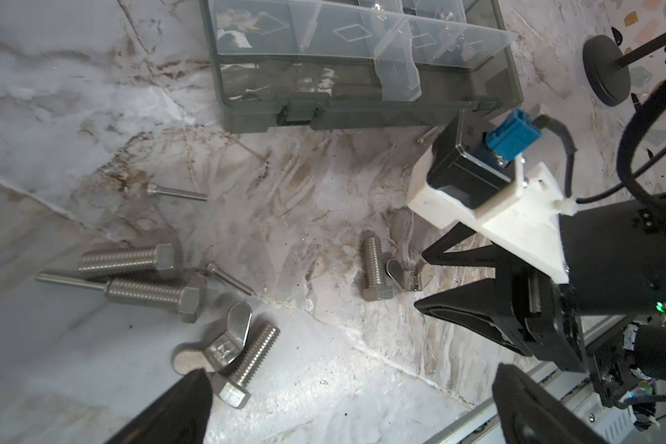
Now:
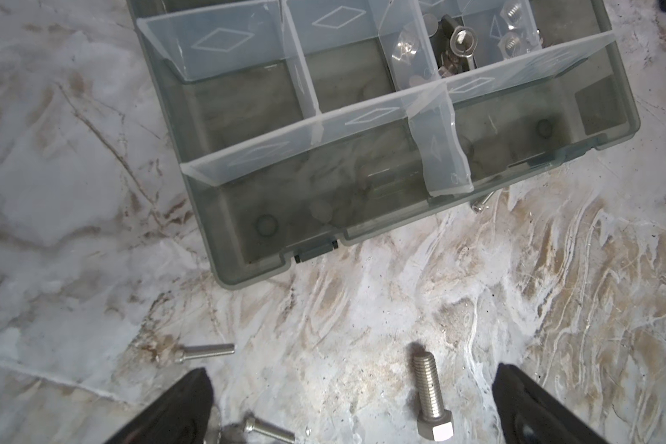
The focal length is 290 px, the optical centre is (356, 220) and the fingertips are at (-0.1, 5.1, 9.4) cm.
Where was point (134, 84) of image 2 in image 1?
out of view
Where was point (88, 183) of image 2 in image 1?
[85, 15]
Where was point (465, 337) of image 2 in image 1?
[404, 237]
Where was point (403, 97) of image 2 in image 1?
[378, 19]
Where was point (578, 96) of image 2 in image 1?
[487, 84]
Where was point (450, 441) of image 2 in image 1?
[387, 321]
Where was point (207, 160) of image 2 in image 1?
out of view
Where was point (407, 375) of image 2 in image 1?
[356, 258]
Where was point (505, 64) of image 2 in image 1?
[444, 23]
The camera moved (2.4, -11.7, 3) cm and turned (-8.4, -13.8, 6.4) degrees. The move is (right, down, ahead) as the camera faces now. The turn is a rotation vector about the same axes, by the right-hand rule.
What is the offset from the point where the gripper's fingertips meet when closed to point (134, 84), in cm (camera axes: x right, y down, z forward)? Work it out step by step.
Match in image 1: out of view, so can't triangulate
Estimated depth ~ 19.2 cm
Right of the camera ~ -14.7 cm
Down from the camera ~ -8.5 cm
From the fingertips = (right, down, depth) - fingertips = (-14.7, -8.5, 19.2) - (-0.1, 5.1, 9.4) = (-14.6, -13.6, 9.8) cm
If I closed now, would that point be between the fingertips? no
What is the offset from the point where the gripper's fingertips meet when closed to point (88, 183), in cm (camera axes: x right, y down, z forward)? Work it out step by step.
Match in image 1: (85, 15)
Lens distortion: small, but non-square pixels can throw off triangulation
Estimated depth ~ 18.4 cm
Right of the camera ~ -17.1 cm
Down from the camera ~ -2.2 cm
From the fingertips = (right, down, depth) - fingertips = (-17.1, -2.2, 18.4) - (-0.1, 5.1, 9.4) = (-17.0, -7.3, 9.0) cm
If I closed now, would that point be between the fingertips? no
